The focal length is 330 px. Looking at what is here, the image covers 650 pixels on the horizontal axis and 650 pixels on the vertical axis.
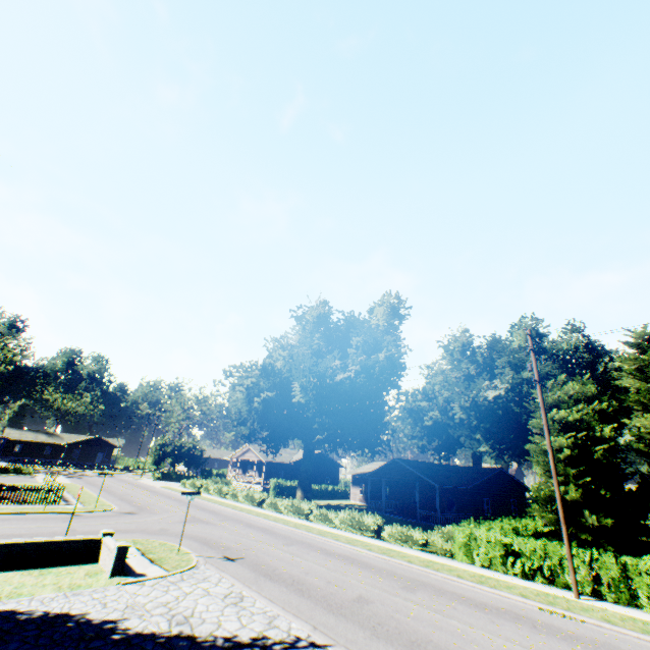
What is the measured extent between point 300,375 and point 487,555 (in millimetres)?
17972

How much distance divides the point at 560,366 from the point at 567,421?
146 ft

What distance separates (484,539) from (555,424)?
13.5 m

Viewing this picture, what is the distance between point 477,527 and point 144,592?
17559mm

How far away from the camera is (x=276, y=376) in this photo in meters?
34.8

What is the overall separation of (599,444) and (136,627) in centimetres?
3917

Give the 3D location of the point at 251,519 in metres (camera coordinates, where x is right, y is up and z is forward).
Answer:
(-5.83, -15.51, 25.66)

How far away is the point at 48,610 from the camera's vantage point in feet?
28.6

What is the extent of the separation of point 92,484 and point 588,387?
59561 millimetres

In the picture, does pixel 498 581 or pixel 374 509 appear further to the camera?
pixel 374 509

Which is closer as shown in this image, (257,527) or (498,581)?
(498,581)

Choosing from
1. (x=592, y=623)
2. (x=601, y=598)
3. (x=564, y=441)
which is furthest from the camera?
(x=564, y=441)

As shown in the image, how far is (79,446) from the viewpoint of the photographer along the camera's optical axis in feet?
245

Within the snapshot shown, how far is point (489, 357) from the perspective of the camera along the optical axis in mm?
50147

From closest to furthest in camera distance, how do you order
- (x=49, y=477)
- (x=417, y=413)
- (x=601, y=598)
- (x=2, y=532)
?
(x=601, y=598) → (x=2, y=532) → (x=49, y=477) → (x=417, y=413)

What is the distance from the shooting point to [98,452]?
76740mm

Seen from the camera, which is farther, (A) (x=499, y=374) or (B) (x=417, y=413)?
(B) (x=417, y=413)

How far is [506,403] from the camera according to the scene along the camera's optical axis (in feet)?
139

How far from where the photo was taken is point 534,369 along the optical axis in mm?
17169

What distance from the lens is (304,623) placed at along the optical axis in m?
9.24

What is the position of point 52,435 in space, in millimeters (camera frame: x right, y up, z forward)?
(-62053, -25683, 74089)

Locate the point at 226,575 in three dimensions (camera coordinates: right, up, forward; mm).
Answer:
(-3795, -9748, 12528)

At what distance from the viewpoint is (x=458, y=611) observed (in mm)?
11080
